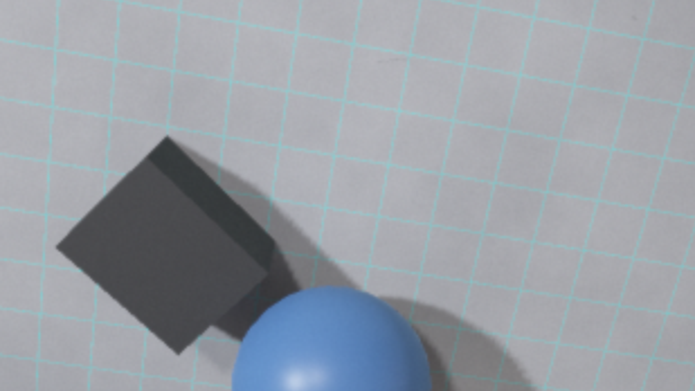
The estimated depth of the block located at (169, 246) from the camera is 27 cm.
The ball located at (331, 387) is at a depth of 25 cm.
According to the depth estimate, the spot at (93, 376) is 32 cm from the camera.
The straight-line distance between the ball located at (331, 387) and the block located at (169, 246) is 7 cm.
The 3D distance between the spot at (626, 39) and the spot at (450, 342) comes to 12 cm.
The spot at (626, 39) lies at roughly 28 cm from the camera.
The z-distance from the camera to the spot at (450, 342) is 31 cm.
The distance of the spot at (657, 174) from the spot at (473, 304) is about 8 cm.
